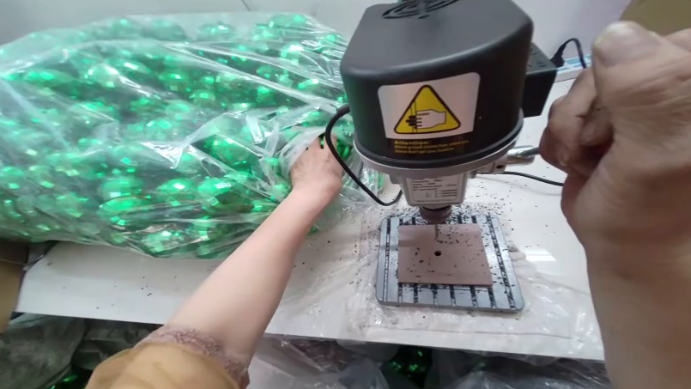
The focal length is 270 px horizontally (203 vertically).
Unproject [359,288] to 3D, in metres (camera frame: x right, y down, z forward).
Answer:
(0.019, 0.182, 0.378)

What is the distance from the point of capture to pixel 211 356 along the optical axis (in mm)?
196

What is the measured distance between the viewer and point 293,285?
0.409 m

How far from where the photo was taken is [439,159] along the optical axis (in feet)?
0.444

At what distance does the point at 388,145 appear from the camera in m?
0.140

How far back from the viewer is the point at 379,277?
365 millimetres

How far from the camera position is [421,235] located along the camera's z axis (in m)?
0.385

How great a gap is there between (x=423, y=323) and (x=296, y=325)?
0.567 ft

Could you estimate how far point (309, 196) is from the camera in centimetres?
33.1

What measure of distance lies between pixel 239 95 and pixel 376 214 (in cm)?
34.8

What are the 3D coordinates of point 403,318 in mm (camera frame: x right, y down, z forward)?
(74, 211, 332)

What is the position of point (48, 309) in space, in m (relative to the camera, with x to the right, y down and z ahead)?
(-0.593, 0.304, 0.510)

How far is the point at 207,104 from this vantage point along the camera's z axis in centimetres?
40.9

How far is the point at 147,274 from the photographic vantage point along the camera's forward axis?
525mm
